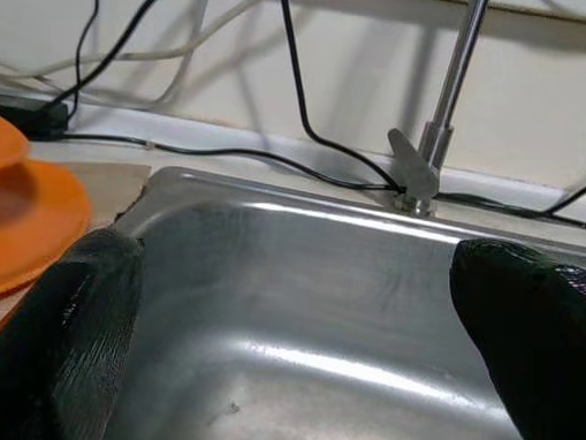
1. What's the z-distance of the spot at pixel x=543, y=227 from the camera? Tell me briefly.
Maybe 48.9 cm.
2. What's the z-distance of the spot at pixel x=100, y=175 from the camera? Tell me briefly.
Maybe 38.6 cm.
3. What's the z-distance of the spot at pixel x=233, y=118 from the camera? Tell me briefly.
Maybe 51.3 cm.
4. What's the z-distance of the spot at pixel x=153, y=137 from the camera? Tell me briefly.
Maybe 50.8 cm.
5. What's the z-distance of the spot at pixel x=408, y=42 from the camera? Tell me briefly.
Maybe 46.6 cm.
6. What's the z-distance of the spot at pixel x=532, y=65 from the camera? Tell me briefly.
Maybe 46.2 cm.
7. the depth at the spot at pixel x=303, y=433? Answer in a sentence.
The camera is 40.8 cm from the spot at pixel x=303, y=433.
